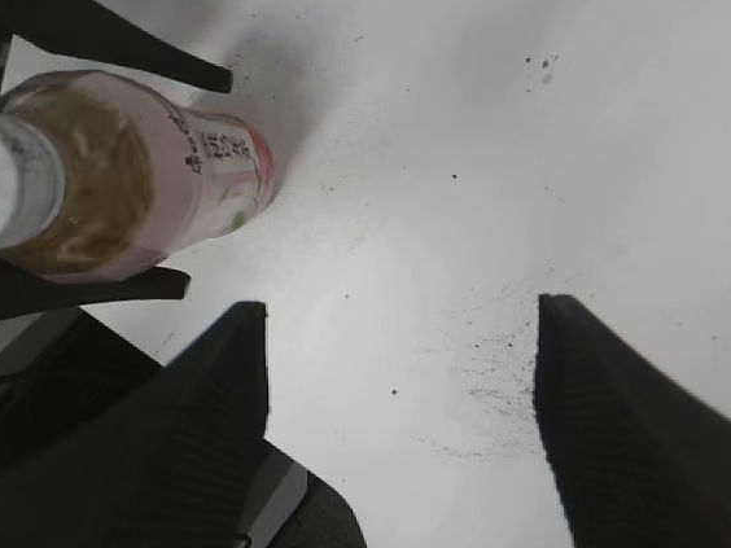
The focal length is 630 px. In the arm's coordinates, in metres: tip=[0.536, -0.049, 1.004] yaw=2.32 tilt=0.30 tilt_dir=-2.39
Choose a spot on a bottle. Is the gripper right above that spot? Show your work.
Bottle: at (138, 174)
Going straight down, the gripper lands at: (398, 207)
Gap right in the image ≈ -0.073 m
Gap up in the image ≈ 0.029 m
Image right, in the arm's axes = (cos(yaw), sin(yaw)) = (cos(2.32), sin(2.32)) = (-0.681, 0.732)
Image up, in the arm's axes = (-sin(yaw), cos(yaw)) = (-0.732, -0.681)
Move = gap right × image right + gap up × image up = -0.073 × (-0.681, 0.732) + 0.029 × (-0.732, -0.681) = (0.028, -0.073) m
Target = tip + move = (0.536, -0.049) + (0.028, -0.073) = (0.564, -0.122) m
Distance to move = √(0.028² + (-0.073)²) = 0.078 m
Lined up (within 0.02 m)? 0.078 ≥ 0.02, so no
